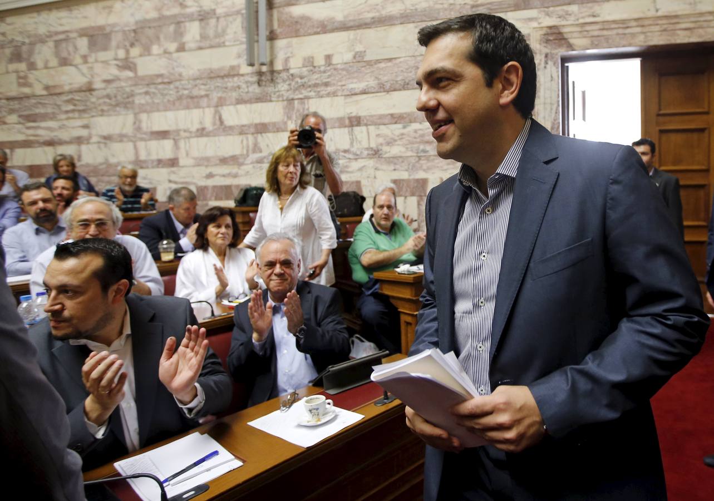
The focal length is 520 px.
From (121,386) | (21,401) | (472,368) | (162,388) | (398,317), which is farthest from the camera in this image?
(398,317)

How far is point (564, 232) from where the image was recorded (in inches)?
41.1

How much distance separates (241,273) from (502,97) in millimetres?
3025

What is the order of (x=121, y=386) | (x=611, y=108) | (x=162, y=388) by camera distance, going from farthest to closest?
(x=611, y=108) > (x=162, y=388) > (x=121, y=386)

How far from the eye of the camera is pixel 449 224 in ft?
4.33

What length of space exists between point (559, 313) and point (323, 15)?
6.65 m

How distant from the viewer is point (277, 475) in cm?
148

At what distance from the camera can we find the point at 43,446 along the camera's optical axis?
717 mm

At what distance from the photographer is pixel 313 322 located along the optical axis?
8.97ft

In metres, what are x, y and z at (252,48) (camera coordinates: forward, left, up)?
(7.08, 1.41, 2.74)

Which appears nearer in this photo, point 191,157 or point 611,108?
point 611,108

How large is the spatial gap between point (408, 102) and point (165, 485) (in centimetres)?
574

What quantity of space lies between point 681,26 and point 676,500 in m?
4.82

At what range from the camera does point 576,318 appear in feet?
3.37

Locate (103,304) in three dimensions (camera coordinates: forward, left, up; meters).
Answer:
(1.83, 0.89, -0.19)

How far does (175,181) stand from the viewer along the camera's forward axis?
7.89 meters

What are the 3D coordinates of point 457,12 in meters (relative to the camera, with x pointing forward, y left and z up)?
(6.09, -1.18, 2.78)

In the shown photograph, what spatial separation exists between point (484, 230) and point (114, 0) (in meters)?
8.81

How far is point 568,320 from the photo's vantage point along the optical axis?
3.37 feet

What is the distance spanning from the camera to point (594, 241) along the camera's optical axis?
1.02 metres

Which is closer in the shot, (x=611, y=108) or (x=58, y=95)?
(x=611, y=108)

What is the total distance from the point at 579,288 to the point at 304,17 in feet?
22.3

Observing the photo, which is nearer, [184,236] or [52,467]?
[52,467]
